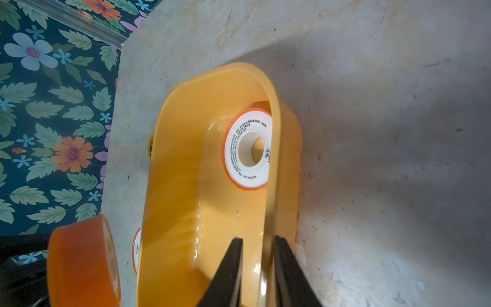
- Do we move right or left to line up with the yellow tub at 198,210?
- left
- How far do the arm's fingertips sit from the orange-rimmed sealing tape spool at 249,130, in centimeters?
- roughly 9.1 centimeters
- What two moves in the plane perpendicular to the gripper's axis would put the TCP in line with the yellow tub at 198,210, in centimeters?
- 6.9 centimeters left, 7.3 centimeters down
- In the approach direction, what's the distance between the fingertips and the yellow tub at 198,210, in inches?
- roughly 3.9 inches
